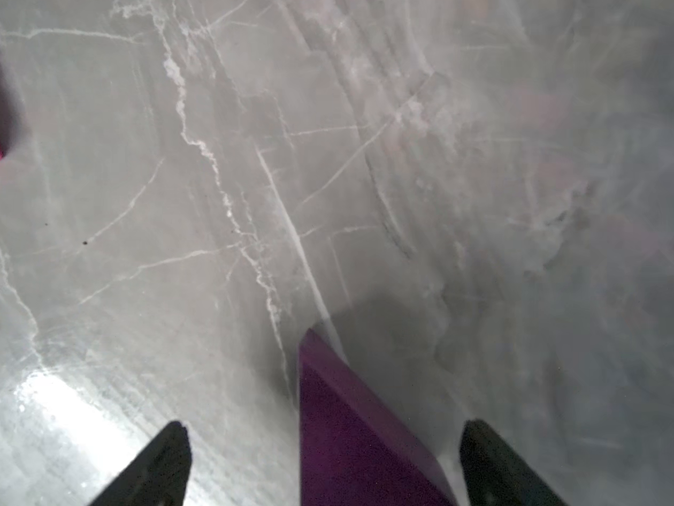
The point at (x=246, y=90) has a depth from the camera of 13 cm.
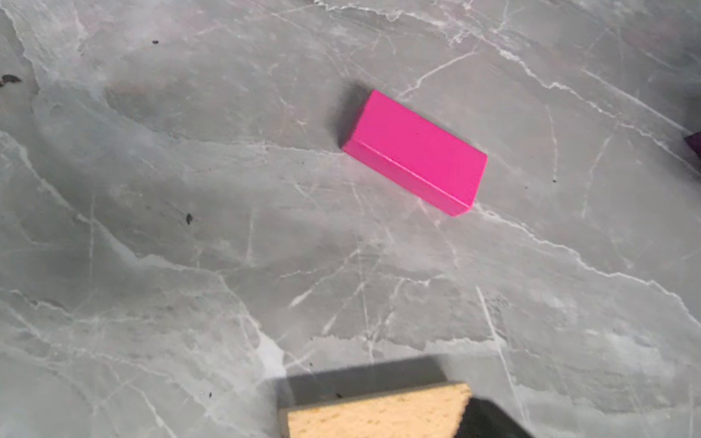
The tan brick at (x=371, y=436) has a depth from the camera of 21 cm.
